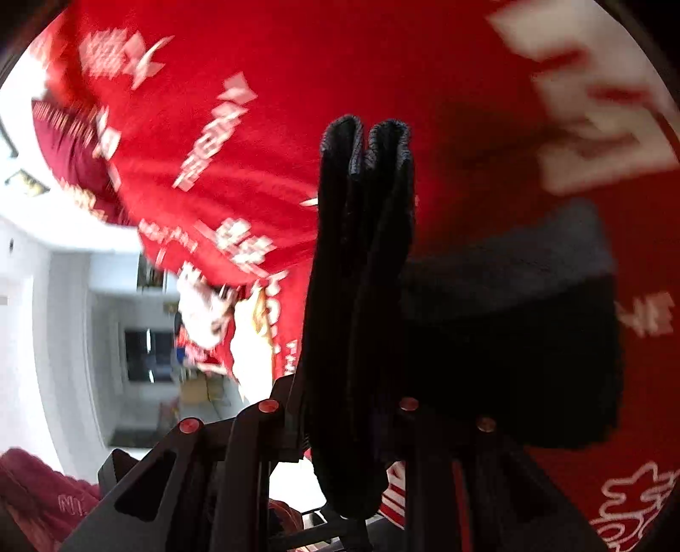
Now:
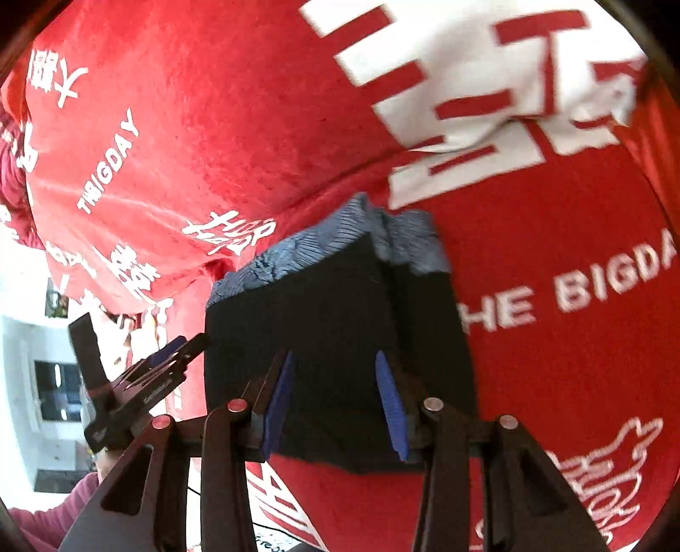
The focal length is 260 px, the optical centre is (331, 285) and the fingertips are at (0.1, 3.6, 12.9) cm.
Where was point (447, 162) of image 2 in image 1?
[592, 148]
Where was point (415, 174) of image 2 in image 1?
[564, 157]
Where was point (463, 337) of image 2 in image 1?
[618, 340]
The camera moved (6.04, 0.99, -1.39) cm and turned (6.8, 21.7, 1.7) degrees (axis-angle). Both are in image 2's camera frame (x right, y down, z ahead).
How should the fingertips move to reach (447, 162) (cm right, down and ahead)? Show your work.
Match in image 1: (592, 148)
Lens distortion: too large to triangulate
Depth: about 22.3 cm
Right of the camera: about 11.7 cm
Down from the camera: about -12.4 cm
Offset = (right, down, depth) - fingertips = (11.7, -12.4, 22.3) - (0.1, 3.6, 12.9) = (11.6, -16.0, 9.4) cm
Between the fingers? no
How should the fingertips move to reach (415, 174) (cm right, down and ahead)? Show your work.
Match in image 1: (564, 157)
Lens distortion: too large to triangulate
Depth: about 24.3 cm
Right of the camera: about 8.8 cm
Down from the camera: about -11.6 cm
Offset = (right, down, depth) - fingertips = (8.8, -11.6, 24.3) - (0.1, 3.6, 12.9) = (8.7, -15.2, 11.4) cm
Between the fingers? no
